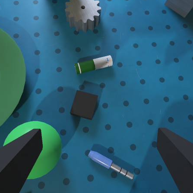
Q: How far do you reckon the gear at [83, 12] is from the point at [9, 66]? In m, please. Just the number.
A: 0.121
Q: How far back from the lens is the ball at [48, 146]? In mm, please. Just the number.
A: 157
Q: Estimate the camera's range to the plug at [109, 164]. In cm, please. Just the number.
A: 19.2
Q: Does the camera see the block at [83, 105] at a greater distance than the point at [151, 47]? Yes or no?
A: no
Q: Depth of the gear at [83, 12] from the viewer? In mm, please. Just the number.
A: 231
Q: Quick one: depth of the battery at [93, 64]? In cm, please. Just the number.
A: 22.0
